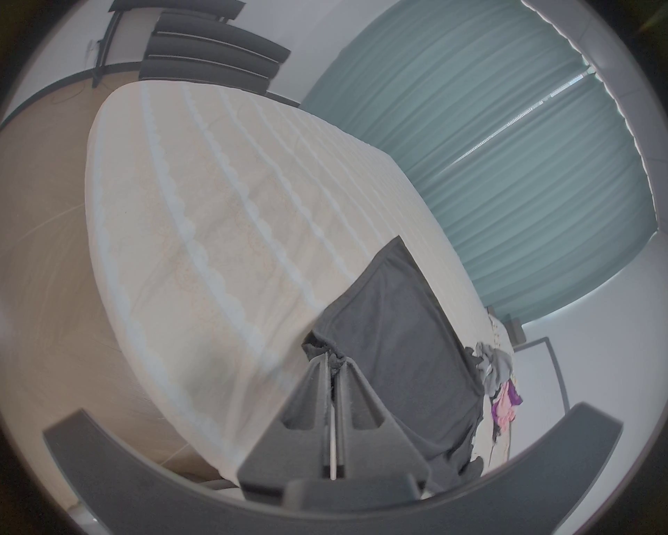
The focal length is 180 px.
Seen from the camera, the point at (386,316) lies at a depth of 26.2 cm.
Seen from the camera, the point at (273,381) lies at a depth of 13.3 cm.
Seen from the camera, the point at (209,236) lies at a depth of 15.0 cm.
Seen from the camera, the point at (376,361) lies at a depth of 20.3 cm.
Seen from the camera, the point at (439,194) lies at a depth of 136.4 cm.
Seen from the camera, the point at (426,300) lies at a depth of 37.0 cm.
